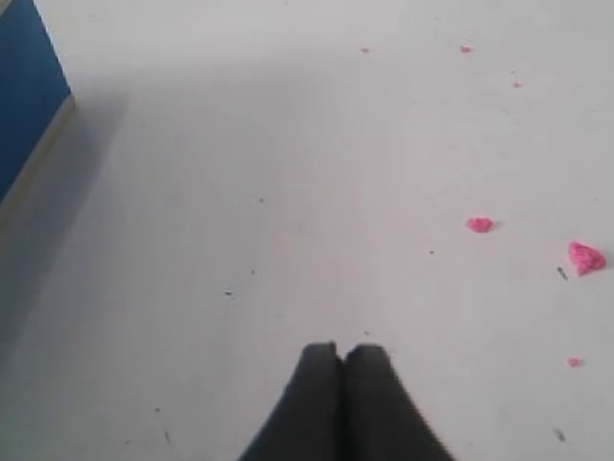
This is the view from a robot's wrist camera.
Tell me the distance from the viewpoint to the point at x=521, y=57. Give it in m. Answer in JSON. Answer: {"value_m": 0.438}
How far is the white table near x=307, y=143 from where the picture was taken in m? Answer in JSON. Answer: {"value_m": 0.404}
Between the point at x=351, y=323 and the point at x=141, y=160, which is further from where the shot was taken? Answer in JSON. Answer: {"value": "point at x=141, y=160"}
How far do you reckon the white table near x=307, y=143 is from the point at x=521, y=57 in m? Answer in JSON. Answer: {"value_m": 0.142}
